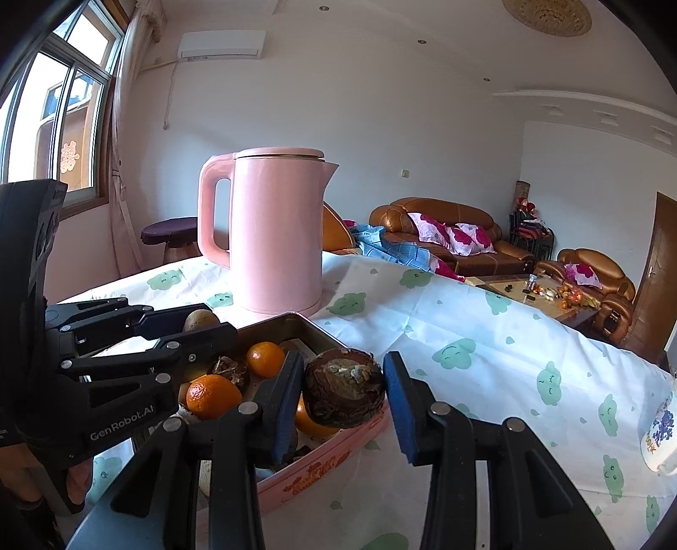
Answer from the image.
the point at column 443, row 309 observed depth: 352 millimetres
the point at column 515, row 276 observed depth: 2364 millimetres
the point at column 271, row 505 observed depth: 123 millimetres
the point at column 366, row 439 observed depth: 183 millimetres
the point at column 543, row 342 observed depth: 275 millimetres
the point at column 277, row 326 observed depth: 274 millimetres
